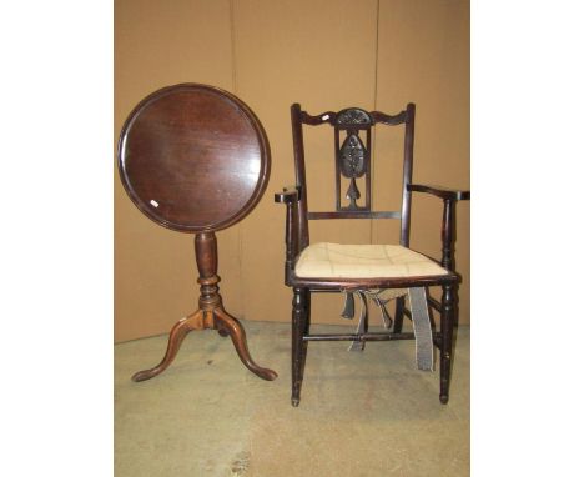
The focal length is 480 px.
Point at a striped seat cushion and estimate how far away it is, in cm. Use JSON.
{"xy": [363, 262], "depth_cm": 148.9}
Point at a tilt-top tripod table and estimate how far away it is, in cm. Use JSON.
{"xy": [195, 189], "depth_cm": 152.1}
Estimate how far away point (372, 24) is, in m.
1.917
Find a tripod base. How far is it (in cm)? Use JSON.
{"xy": [202, 324], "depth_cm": 166.9}
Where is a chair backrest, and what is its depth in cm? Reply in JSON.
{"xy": [352, 164], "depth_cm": 176.5}
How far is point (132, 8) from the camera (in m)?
1.835
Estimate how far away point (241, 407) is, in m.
1.500
